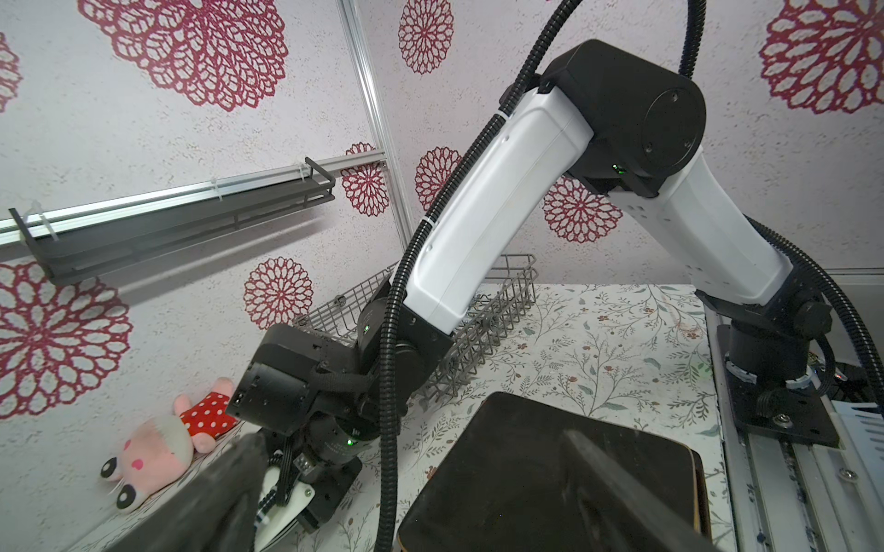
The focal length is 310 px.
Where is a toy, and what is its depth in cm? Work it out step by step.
Position in the image: (152, 462)
Edge pixels: (153, 417), (189, 464)
Span in pixels = sqrt((189 - 153)**2 + (464 - 417)**2) = 59 px
Actual span ~ 9.6 cm
Distance from the camera = focal length * actual span / span in pixels = 310 * 9.6 / 59 = 50.4 cm
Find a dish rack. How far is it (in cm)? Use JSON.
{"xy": [323, 319], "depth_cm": 81.4}
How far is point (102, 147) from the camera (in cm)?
51.0
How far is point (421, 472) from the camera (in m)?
0.40
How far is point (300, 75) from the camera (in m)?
0.78
